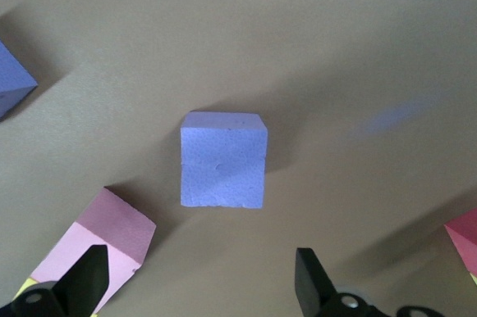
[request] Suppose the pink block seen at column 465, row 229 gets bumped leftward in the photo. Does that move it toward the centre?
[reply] yes
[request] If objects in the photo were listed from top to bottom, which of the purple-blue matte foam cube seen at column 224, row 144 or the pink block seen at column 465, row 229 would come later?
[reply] the pink block
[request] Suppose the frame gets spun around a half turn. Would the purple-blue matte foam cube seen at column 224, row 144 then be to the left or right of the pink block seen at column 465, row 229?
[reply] right
